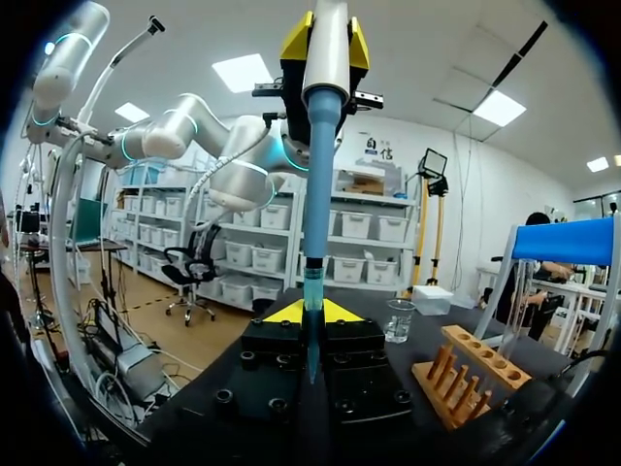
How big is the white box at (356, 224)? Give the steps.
Actual size ≈ 24.6 cm
Opposite edges: (343, 223), (369, 225)
Size in pixels = √((369 − 343)² + (225 − 223)²) = 26 px
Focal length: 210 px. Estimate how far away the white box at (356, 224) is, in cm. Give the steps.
Distance from the camera = focal length × actual size / size in pixels = 210 × 24.6 / 26 = 198.7 cm
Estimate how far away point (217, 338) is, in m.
1.40
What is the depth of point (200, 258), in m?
1.76
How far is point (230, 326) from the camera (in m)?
1.66
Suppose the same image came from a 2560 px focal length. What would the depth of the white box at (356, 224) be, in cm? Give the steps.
Distance from the camera = focal length × actual size / size in pixels = 2560 × 24.6 / 26 = 2422.2 cm
